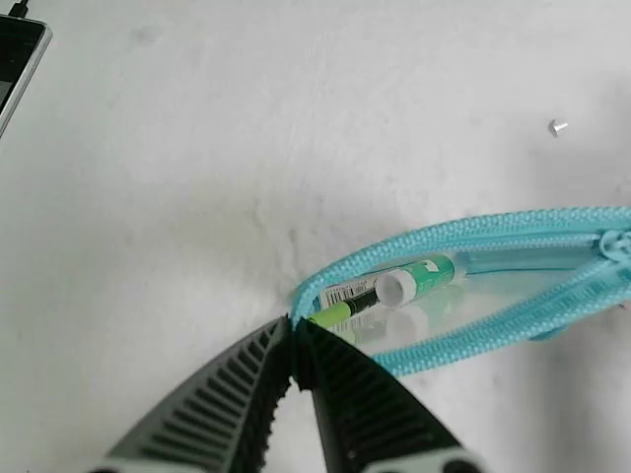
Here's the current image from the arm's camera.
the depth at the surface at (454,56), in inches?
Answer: Estimated at 14.3 inches.
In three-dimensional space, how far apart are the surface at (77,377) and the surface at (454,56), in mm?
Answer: Somewhere around 375 millimetres.
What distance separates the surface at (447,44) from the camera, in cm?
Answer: 36.5 centimetres.
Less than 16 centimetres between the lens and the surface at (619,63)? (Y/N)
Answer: N.
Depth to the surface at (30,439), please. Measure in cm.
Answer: I'd say 30.0 centimetres.
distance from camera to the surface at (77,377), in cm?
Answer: The camera is 31.4 centimetres from the surface at (77,377).
